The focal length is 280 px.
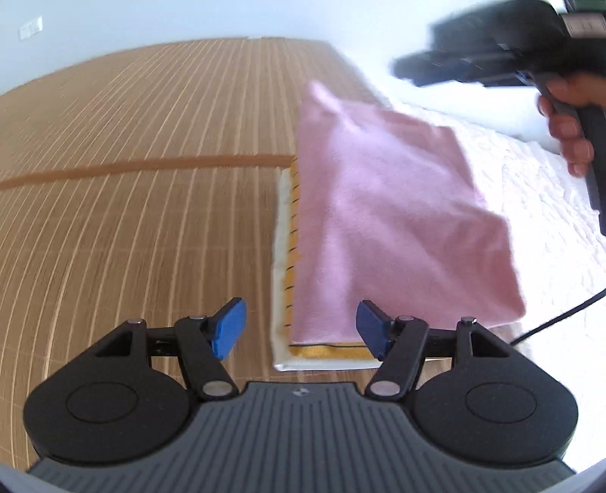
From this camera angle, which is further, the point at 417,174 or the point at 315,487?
the point at 417,174

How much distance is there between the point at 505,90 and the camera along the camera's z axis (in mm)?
1063

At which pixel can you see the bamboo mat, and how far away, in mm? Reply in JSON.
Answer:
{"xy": [133, 197], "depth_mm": 293}

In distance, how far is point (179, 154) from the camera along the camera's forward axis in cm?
34.8

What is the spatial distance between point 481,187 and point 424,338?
1.064 metres

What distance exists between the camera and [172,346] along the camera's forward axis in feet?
0.287

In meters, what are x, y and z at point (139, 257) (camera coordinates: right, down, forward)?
(-0.165, 0.009, 0.248)

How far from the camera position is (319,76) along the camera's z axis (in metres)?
0.597

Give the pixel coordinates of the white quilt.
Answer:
(553, 235)

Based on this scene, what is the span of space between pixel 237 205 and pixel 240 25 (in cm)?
87.3

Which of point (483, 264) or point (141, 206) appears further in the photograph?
point (141, 206)

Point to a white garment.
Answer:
(280, 266)

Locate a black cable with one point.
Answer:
(556, 320)

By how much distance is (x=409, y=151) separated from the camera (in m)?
0.228

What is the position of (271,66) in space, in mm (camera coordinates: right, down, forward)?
(-85, -456, 608)

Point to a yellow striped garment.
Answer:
(292,243)

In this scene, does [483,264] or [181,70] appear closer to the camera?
[483,264]

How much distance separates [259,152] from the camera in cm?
37.0

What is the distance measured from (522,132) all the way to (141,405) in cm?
199.6

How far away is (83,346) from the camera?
0.184 m

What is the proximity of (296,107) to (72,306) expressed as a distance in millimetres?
459

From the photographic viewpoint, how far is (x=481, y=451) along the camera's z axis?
0.037m
